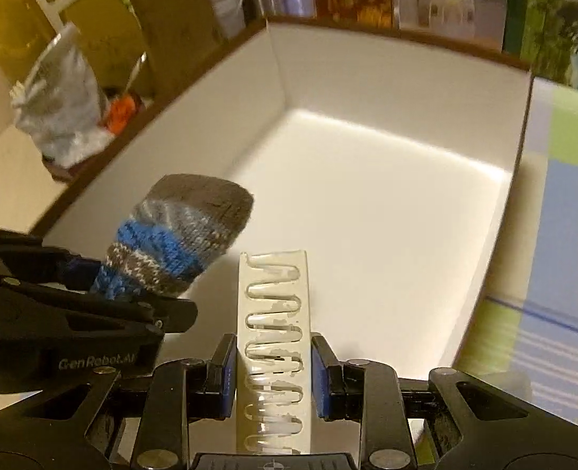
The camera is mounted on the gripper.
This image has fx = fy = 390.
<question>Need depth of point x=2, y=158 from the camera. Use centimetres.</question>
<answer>107.2 cm</answer>
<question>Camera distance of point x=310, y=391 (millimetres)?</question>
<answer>117 mm</answer>
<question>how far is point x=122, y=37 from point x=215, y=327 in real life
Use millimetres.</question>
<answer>929 mm</answer>
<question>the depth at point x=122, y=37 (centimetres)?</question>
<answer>88.2 cm</answer>
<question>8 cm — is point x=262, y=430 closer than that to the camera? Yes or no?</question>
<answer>no</answer>
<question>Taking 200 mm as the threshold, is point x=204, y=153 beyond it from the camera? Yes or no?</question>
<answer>yes</answer>
